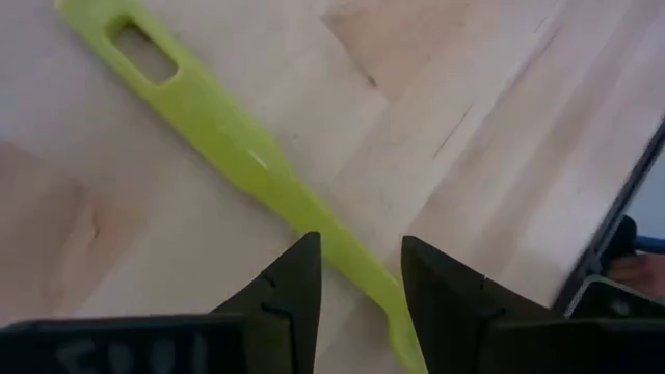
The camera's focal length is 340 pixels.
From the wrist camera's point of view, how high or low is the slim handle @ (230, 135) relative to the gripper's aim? 34 mm up
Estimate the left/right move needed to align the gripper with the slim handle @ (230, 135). 45 mm to the left
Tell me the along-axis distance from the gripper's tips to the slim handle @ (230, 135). ~13 mm
